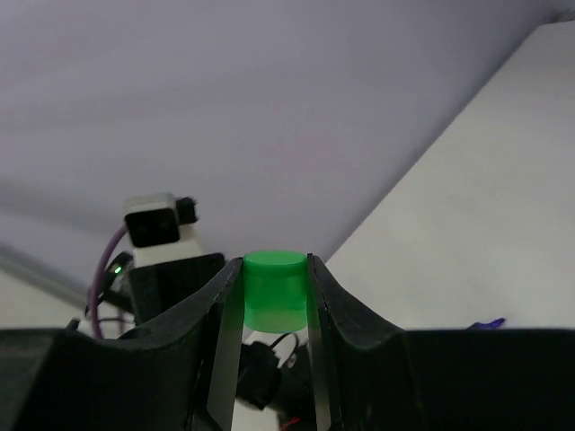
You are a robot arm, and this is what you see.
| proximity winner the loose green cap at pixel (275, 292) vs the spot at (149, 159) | loose green cap at pixel (275, 292) |
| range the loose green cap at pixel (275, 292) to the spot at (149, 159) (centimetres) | 61.6 |
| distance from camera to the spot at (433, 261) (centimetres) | 50.8 |
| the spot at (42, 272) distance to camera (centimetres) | 72.8 |
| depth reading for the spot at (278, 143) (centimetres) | 69.3 |
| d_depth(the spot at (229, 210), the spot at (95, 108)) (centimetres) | 12.2 |
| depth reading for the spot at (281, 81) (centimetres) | 64.6 |
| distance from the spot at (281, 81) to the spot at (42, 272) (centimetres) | 62.1 |
